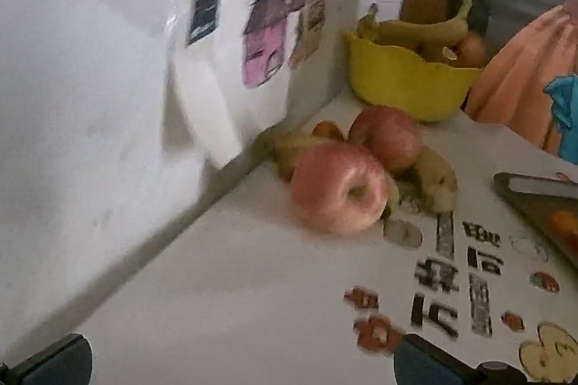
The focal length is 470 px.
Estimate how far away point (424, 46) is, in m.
0.562
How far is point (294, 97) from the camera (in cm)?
45.5
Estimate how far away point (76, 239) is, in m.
0.217
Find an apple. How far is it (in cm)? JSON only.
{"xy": [339, 185], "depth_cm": 29.7}
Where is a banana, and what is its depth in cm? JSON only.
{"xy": [395, 32], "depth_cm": 61.9}
